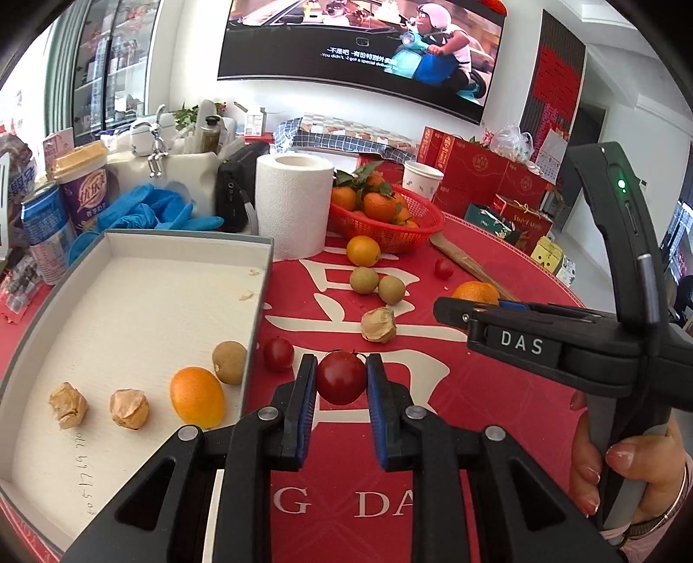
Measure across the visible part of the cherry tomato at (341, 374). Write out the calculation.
Real size ≈ 2.4 cm
Endpoints: (341, 350), (341, 406)
Size in pixels = 406 − 350 = 56 px
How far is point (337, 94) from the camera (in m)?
1.408
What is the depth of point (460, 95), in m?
1.321
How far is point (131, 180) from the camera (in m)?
0.226
